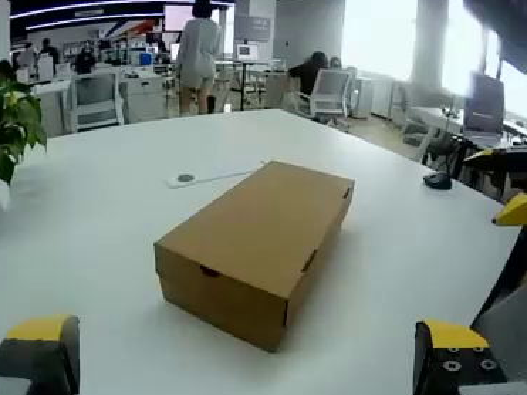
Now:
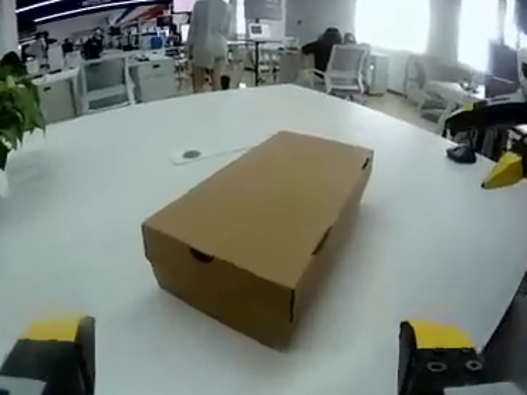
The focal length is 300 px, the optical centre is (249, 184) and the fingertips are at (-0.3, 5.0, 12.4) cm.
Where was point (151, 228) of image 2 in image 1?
[163, 247]
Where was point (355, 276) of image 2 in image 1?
[337, 290]
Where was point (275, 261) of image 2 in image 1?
[271, 276]
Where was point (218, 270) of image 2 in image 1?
[222, 284]
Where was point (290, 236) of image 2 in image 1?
[283, 255]
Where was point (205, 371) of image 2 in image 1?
[207, 371]
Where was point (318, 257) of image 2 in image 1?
[307, 274]
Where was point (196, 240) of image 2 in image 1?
[204, 258]
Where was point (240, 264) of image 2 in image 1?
[242, 279]
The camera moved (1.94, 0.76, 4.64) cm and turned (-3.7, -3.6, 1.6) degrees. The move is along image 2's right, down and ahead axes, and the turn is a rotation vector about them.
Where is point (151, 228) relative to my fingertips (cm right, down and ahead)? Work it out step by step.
Match in image 1: (163, 247)
Lens distortion: small
Corrected for the turn = (163, 247) rotated by (3.7, 3.6, -1.6) degrees = (185, 228)
Shift in x = 185 - 151 = 34 px
Pixels from centre = 185 - 249 = -64 px
Depth = (focal length * move right - pixels from centre * move ahead) / shift = (300 * 1.94 - (-64) * 4.64) / 34 = (582 - (-296.96)) / 34 = 878.96 / 34 = 25.9 cm
Right of the camera ≈ -8.8 cm
Down from the camera ≈ 3.9 cm
From the fingertips = (right, down, depth) - fingertips = (-8.8, 3.9, 25.9) - (-0.3, 5.0, 12.4) = (-8.5, -1.1, 13.5) cm
Is that point where the fingertips would close? no
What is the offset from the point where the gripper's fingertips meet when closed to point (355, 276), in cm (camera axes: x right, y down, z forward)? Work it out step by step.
Match in image 1: (337, 290)
Lens distortion: too large to triangulate
Depth by eye ≈ 32.4 cm
Right of the camera ≈ 12.5 cm
Down from the camera ≈ 10.7 cm
From the fingertips = (right, down, depth) - fingertips = (12.5, 10.7, 32.4) - (-0.3, 5.0, 12.4) = (12.8, 5.7, 20.0) cm
Is that point where the fingertips would close? no
